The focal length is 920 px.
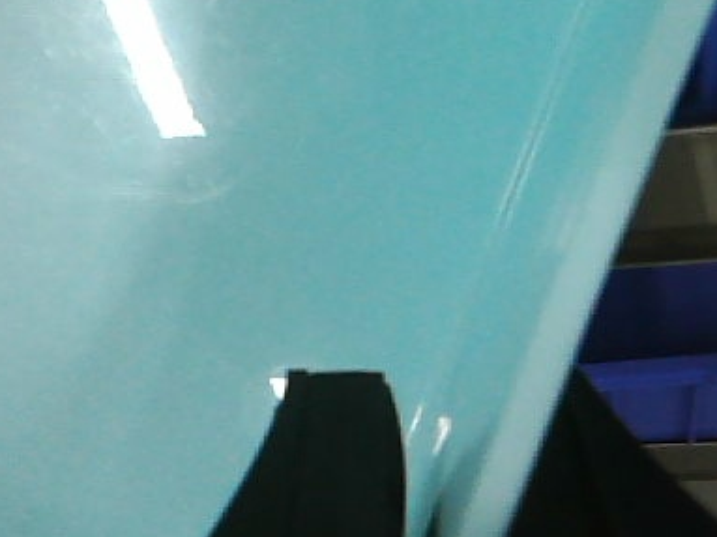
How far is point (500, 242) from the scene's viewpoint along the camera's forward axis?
0.168 m

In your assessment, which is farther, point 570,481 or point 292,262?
point 292,262

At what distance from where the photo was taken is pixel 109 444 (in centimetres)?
20.1

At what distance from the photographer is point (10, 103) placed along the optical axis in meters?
0.196

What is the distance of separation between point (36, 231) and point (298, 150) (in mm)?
59

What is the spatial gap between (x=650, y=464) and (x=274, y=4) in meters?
0.123

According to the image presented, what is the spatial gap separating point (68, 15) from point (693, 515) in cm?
15.9

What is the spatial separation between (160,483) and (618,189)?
0.448 ft

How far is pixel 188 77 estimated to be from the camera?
184mm

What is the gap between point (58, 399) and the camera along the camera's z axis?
0.203 meters

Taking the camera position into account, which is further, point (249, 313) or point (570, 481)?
point (249, 313)

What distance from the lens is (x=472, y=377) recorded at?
0.442 ft

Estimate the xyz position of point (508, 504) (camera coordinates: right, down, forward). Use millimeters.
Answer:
(13, 21, 84)

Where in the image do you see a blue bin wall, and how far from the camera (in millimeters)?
(204, 234), 188 millimeters

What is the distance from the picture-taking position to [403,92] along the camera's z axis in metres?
0.176

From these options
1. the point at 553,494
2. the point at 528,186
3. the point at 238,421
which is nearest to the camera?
the point at 553,494

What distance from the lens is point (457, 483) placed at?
9.6cm

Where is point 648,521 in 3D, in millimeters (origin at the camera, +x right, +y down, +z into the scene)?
(24, 21, 77)
